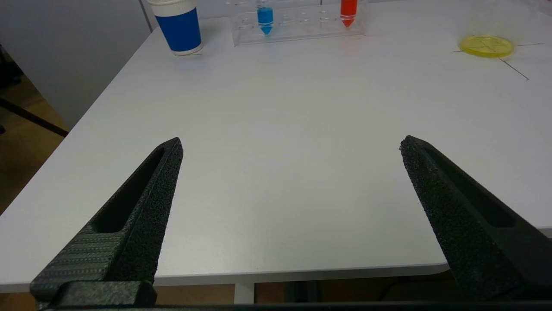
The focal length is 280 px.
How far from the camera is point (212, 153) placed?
312 mm

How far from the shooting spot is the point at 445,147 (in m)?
0.287

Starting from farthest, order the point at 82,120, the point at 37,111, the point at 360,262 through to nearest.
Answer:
the point at 37,111, the point at 82,120, the point at 360,262

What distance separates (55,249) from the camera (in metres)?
0.243

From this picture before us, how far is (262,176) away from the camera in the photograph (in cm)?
28.2

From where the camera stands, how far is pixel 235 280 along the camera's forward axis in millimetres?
218

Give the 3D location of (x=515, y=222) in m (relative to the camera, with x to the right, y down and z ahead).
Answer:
(0.065, 0.018, 0.073)

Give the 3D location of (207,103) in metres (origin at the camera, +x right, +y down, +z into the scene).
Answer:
(-0.091, -0.069, 0.386)

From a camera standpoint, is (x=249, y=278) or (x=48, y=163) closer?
(x=249, y=278)

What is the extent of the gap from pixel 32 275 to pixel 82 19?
728 millimetres

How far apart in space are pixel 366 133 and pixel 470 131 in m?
0.112

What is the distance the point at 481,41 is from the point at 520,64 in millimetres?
74

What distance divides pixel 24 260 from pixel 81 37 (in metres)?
0.727

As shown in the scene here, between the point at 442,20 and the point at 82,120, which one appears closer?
the point at 82,120

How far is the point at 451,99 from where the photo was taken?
34.5cm

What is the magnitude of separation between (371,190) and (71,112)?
106.0 centimetres

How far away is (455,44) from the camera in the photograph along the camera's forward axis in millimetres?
449

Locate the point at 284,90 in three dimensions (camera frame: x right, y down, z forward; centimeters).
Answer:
(1.6, -8.9, 39.4)

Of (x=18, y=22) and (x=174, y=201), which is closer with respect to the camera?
(x=174, y=201)

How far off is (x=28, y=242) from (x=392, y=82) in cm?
44.8

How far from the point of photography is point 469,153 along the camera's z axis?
0.278 meters

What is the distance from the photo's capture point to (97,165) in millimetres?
315

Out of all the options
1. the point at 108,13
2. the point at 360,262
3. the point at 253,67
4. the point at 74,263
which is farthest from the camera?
the point at 108,13
